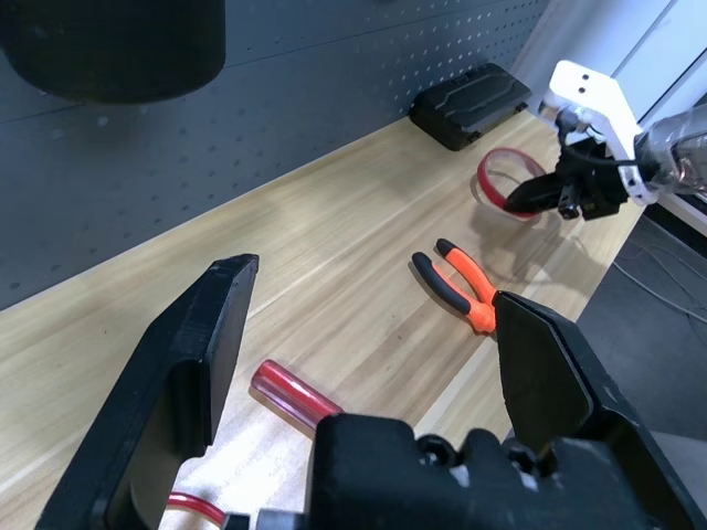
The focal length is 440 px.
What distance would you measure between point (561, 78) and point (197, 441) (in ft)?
1.203

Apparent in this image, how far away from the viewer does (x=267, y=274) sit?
0.350 m

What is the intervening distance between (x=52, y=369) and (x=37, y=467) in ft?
0.195

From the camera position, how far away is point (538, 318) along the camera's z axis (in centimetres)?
10.6

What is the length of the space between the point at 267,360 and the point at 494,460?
0.245m

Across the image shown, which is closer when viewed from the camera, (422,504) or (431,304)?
(422,504)

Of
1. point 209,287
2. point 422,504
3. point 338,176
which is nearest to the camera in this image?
point 422,504

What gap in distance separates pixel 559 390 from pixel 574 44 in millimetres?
921

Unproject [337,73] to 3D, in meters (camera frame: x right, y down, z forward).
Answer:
(-0.010, -0.160, 0.357)

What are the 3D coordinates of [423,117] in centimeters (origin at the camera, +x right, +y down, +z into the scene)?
(8.8, -17.9, 51.7)

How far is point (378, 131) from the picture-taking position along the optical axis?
502 mm

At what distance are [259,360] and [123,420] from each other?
0.242m

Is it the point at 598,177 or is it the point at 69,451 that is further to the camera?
the point at 598,177

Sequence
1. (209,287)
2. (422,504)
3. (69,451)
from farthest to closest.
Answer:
1. (69,451)
2. (209,287)
3. (422,504)

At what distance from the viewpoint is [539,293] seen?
0.394m

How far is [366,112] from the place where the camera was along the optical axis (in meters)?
0.443

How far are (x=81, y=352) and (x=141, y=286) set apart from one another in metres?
0.059

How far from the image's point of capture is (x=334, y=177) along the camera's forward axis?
1.438 ft

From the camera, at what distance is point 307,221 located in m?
0.394

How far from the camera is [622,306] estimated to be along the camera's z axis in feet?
4.196

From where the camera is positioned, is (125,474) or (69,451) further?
(69,451)

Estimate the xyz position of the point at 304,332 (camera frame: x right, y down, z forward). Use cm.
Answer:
(-3.4, 4.8, 32.2)

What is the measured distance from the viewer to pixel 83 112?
222mm
